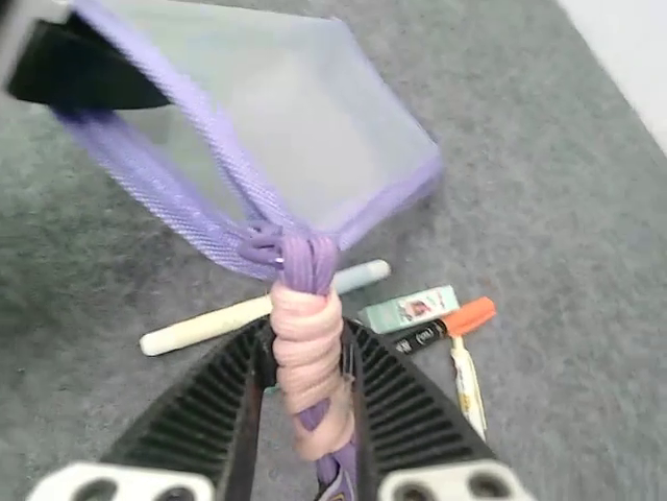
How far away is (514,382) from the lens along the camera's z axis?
0.298 metres

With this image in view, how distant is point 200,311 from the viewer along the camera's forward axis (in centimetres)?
25.7

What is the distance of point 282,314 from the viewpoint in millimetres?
120

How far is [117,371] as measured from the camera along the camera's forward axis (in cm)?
23.7

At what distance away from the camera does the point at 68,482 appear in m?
0.070

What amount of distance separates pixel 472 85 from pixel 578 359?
0.217 m

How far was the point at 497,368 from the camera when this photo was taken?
297mm

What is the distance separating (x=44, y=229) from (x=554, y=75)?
0.402 m

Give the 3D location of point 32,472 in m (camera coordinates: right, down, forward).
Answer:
(-0.135, 0.103, 0.215)

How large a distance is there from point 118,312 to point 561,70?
397 mm

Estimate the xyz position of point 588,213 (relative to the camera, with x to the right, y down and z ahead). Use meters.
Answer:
(0.200, -0.025, 0.366)

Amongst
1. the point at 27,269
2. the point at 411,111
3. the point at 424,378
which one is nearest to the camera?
the point at 424,378

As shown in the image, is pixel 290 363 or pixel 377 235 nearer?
pixel 290 363

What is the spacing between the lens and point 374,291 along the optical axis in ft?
0.953

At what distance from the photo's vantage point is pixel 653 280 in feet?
1.203

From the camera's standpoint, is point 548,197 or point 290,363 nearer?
point 290,363

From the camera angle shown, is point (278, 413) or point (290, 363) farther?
point (278, 413)

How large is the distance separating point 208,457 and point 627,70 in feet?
1.551

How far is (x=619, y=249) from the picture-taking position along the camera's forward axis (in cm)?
36.4

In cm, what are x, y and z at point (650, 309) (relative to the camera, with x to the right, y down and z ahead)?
(24.2, 4.8, 35.5)

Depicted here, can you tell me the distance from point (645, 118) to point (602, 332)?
0.211 meters

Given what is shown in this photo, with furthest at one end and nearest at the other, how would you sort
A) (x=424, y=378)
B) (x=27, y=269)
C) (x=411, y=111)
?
(x=411, y=111)
(x=27, y=269)
(x=424, y=378)

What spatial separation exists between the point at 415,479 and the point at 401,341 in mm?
206
